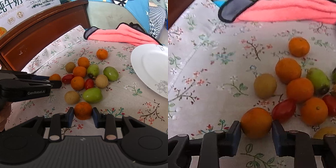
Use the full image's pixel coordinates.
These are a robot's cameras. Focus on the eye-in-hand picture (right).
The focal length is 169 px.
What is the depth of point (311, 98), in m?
0.174
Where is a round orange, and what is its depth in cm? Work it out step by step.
Pixel: (256, 122)
Endpoints: (245, 134), (267, 111)
Size in pixels = √((267 − 245)² + (134 − 111)²) = 32 px
True size ≈ 3.0 cm
Distance from the camera = focal length × true size ÷ size in pixels = 169 × 3.0 ÷ 32 = 15.8 cm
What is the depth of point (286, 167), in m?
0.151
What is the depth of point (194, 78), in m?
0.228
